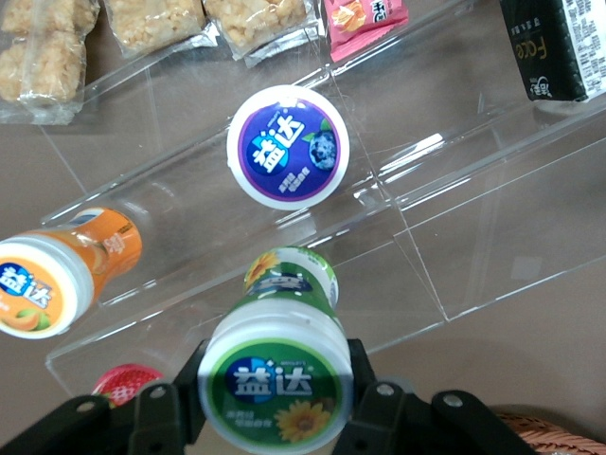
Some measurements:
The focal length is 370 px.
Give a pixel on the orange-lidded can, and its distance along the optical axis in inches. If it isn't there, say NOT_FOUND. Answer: (56, 271), 7 inches
